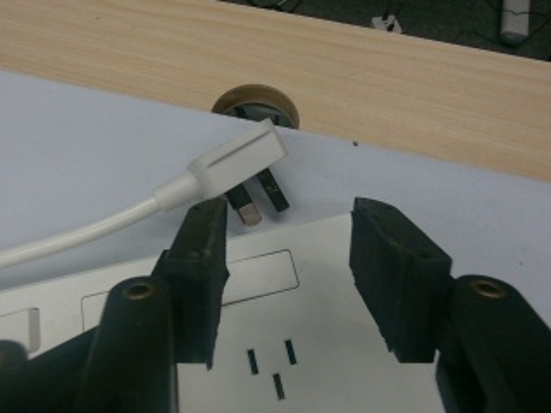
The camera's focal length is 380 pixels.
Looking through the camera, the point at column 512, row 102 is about 9 in away.
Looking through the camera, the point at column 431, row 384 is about 5 in away.
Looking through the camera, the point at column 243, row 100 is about 8 in away.
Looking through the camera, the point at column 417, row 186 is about 7 in away.
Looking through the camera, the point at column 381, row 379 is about 5 in away.
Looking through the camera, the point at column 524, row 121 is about 9 in away.
